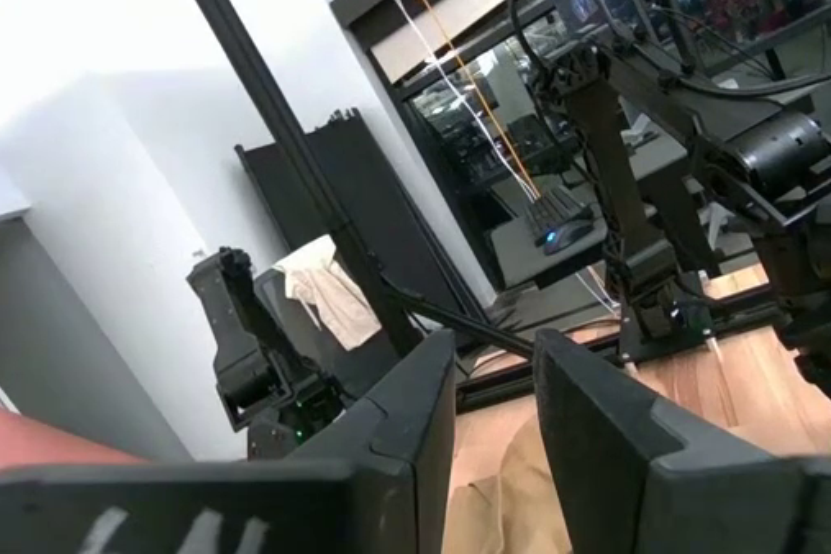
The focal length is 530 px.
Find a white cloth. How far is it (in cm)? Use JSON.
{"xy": [318, 284], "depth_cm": 202.6}
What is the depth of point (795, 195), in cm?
37.3
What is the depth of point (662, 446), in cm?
6.1
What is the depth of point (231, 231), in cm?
321.7
